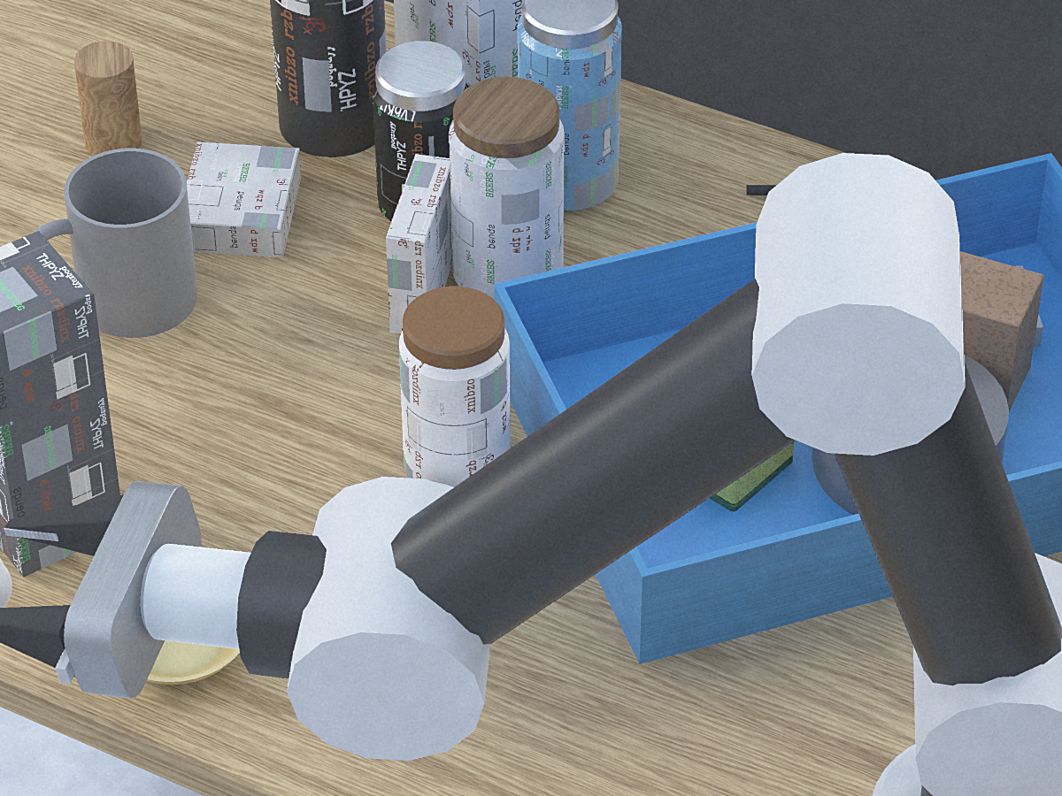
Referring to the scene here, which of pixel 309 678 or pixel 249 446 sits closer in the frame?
pixel 309 678

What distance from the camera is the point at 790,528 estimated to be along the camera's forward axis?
193.7 centimetres

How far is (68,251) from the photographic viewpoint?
6.961ft

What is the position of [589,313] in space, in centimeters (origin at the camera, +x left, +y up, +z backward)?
(-3.7, 5.3, -202.5)

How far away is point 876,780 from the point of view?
1801 millimetres

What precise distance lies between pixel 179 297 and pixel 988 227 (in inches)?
20.76

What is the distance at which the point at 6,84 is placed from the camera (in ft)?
7.38

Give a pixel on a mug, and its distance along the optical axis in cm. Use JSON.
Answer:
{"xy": [131, 240], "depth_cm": 200.4}

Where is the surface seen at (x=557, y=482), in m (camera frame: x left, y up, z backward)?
(-0.012, -0.040, -1.514)

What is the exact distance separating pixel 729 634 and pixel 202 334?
41.9 centimetres

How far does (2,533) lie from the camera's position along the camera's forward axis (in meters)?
1.91

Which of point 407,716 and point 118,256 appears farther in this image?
point 118,256

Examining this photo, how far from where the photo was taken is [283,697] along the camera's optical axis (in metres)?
1.85

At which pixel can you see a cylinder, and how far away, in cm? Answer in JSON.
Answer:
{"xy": [108, 97], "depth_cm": 215.0}

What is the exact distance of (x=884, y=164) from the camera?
1485mm

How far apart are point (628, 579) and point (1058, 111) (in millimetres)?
734

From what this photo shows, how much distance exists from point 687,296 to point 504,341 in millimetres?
189

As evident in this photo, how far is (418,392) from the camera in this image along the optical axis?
1896 millimetres

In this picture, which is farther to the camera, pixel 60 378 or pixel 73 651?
pixel 60 378
